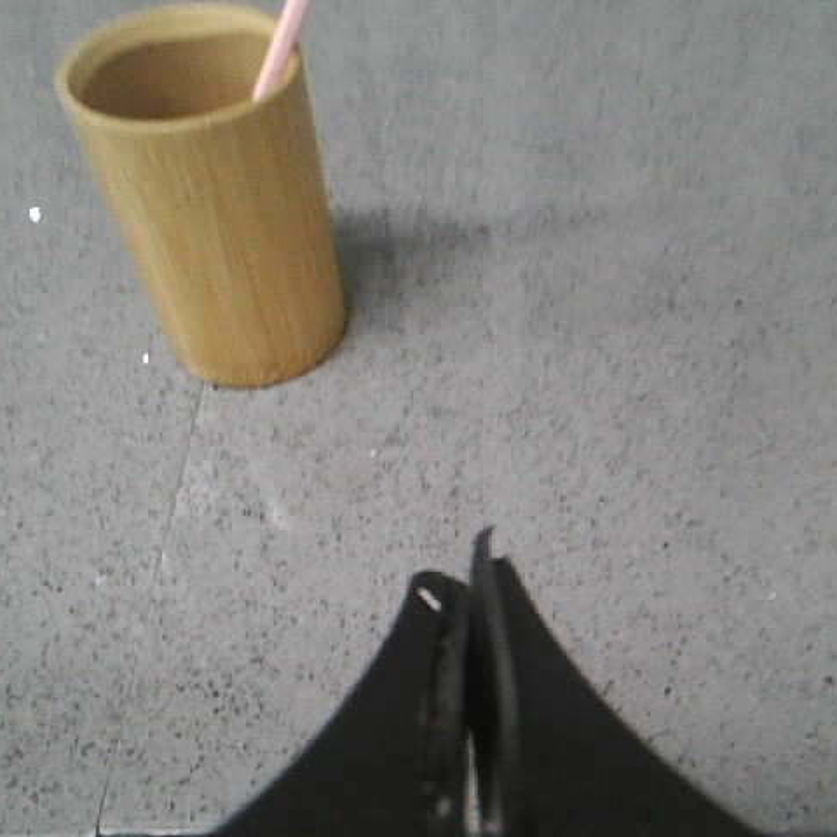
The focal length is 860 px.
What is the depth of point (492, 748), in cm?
8.2
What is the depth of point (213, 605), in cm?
30.9
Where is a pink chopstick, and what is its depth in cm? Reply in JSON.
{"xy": [286, 35], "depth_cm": 28.8}
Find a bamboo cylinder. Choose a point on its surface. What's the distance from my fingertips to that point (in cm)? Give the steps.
Where the fingertips would meet: at (471, 634), depth ≈ 11.7 cm
Bamboo cylinder: at (208, 175), depth ≈ 28.4 cm
Forward = object depth − fingertip depth = 28.4 − 11.7 = 16.7 cm
Right of the fingertips ≈ -8.2 cm
Down from the fingertips ≈ -10.5 cm
Distance = √(forward² + right² + down²) = √(16.7² + (-8.2)² + (-10.5)²) = 21.4 cm
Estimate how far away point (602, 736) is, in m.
0.074
